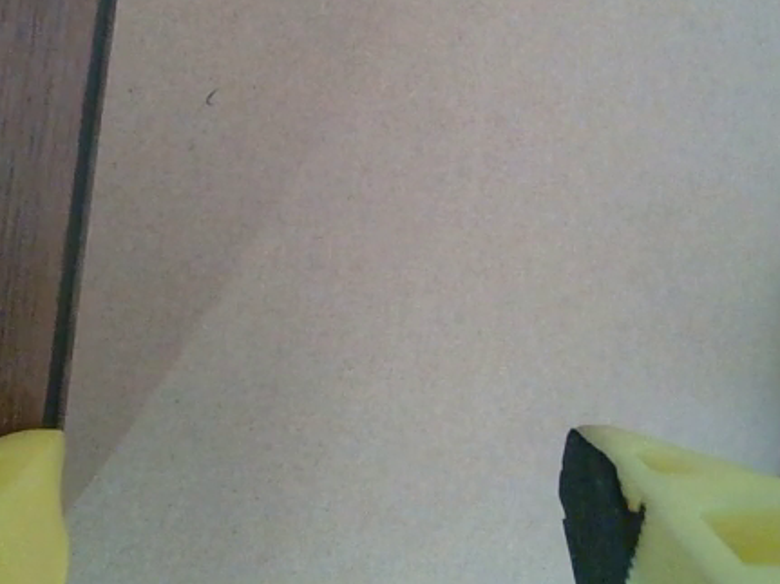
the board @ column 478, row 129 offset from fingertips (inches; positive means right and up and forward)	1.3, 0.6, 3.4
